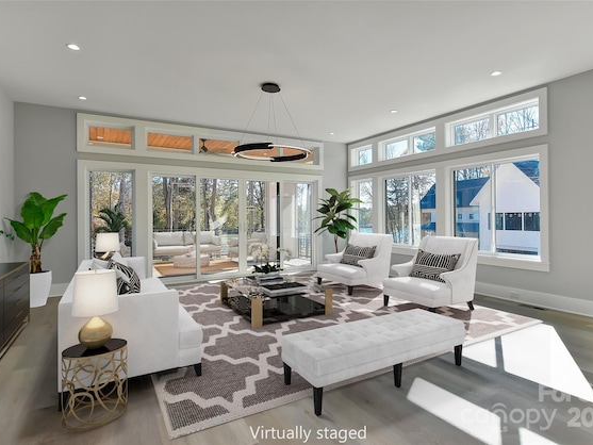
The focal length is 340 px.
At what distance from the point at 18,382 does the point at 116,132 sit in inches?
194

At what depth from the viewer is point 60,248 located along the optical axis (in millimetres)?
5981

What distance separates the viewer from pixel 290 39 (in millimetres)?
3625

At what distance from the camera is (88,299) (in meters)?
2.18

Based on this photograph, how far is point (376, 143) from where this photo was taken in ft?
25.8

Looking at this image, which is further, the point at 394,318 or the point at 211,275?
the point at 211,275

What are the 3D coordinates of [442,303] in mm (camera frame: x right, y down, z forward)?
(1826, 1018, 4230)

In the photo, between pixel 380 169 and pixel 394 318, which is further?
pixel 380 169

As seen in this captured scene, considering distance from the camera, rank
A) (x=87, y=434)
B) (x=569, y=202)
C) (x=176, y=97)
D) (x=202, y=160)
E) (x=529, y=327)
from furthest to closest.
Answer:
(x=202, y=160)
(x=176, y=97)
(x=569, y=202)
(x=529, y=327)
(x=87, y=434)

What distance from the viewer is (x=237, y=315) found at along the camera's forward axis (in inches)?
177

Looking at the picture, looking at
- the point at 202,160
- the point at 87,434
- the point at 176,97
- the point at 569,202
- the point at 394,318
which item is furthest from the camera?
the point at 202,160

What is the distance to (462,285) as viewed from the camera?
173 inches

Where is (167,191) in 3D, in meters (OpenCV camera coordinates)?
(-2.52, -0.62, 6.83)

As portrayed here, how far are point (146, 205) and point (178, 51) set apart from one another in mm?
3464

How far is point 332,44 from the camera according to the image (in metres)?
3.70

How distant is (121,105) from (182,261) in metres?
3.02

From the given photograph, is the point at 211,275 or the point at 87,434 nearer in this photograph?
the point at 87,434

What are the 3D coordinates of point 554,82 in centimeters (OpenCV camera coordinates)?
(361, -196, 469)

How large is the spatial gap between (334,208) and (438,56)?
13.1ft

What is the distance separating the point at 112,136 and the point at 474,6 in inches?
241

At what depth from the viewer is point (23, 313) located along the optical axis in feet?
13.7

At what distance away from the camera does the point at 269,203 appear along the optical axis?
787 cm

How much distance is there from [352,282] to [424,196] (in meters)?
2.68
